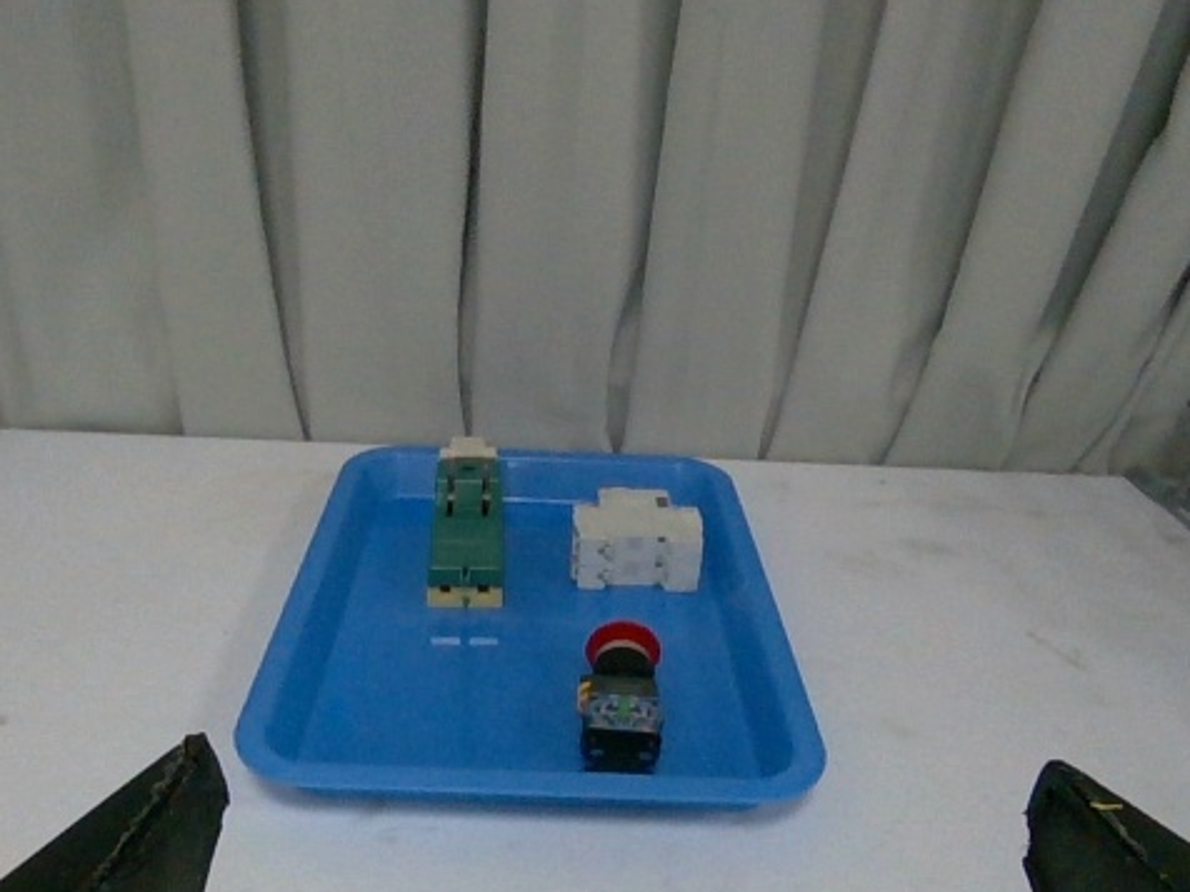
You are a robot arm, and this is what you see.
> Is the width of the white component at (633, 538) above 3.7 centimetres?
Yes
